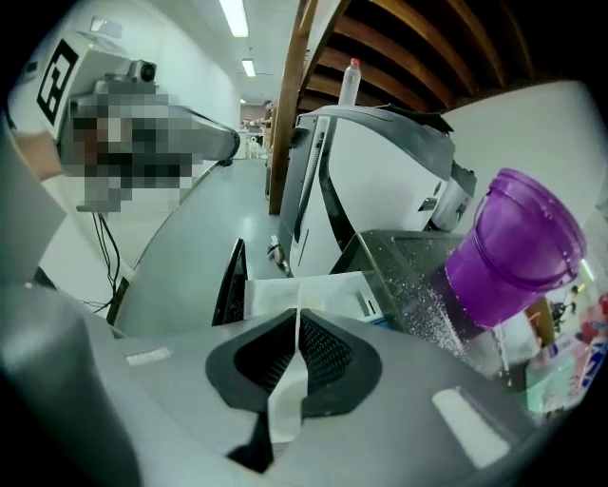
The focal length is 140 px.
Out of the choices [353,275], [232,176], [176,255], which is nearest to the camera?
[353,275]

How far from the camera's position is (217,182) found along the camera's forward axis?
90.25 inches

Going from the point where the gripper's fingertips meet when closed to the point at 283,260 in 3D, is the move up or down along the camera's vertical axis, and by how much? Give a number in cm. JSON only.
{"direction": "down", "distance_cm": 10.6}

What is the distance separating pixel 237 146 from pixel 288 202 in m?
0.675

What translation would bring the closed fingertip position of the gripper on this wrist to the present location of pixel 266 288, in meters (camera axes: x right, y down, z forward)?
(-0.032, 0.000, 0.042)

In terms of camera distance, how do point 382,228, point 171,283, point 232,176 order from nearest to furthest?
point 382,228
point 171,283
point 232,176

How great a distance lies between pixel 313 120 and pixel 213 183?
2498 millimetres

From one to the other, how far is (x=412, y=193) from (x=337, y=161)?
0.239 metres

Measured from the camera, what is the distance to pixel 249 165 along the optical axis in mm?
3133

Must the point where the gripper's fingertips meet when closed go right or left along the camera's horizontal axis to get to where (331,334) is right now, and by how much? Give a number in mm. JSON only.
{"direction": "right", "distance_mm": 23}

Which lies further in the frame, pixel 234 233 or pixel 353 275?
pixel 234 233

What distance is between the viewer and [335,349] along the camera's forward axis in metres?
0.065

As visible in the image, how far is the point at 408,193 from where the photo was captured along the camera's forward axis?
32.5 centimetres

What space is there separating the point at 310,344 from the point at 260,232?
1444 millimetres

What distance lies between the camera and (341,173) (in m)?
0.408

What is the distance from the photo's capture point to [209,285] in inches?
37.60

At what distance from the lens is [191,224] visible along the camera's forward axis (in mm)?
1402

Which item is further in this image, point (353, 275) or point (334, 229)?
point (334, 229)

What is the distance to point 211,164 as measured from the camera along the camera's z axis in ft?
8.343

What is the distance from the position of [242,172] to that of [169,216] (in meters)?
1.757

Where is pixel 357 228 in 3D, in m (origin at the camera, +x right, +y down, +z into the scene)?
(0.171, -0.033, 0.422)

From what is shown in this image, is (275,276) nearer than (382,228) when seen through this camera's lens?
No

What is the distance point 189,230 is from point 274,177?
1.090 meters

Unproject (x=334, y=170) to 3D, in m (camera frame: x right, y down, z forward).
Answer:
(0.104, -0.219, 0.424)

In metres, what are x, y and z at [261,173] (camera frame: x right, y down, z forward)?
(-0.843, -1.377, 2.784)

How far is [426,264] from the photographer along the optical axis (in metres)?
0.160

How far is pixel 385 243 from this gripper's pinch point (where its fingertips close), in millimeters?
142
